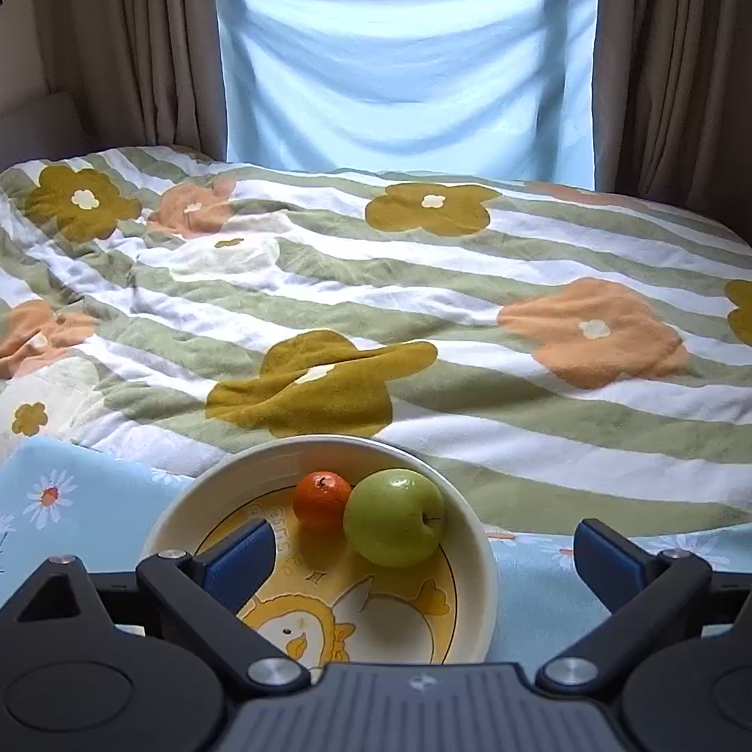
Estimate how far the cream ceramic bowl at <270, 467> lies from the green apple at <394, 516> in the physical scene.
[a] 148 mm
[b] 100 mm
b
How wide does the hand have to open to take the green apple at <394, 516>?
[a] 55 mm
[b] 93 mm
a
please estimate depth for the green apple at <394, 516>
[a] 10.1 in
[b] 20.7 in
a
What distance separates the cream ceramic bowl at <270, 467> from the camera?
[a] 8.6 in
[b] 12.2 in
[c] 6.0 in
b
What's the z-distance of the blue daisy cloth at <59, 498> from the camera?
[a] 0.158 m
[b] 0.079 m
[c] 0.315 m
c
